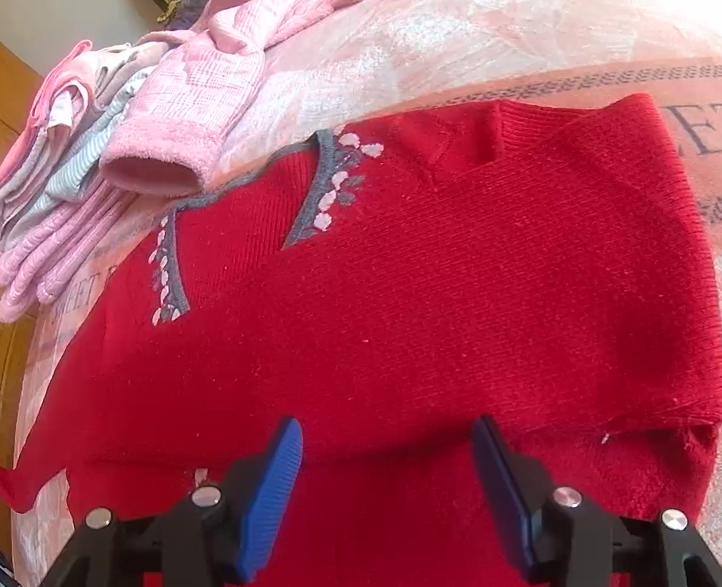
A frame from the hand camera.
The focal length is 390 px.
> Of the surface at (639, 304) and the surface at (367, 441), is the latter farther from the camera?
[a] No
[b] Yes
b
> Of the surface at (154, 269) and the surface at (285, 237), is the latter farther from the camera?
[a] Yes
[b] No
b
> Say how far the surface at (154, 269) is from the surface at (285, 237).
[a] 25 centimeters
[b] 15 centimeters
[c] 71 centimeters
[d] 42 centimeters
b
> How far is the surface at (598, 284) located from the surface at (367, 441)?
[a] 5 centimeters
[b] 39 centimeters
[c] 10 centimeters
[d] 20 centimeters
c
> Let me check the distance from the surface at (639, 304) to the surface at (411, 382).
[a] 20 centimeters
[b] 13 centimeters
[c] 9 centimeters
c
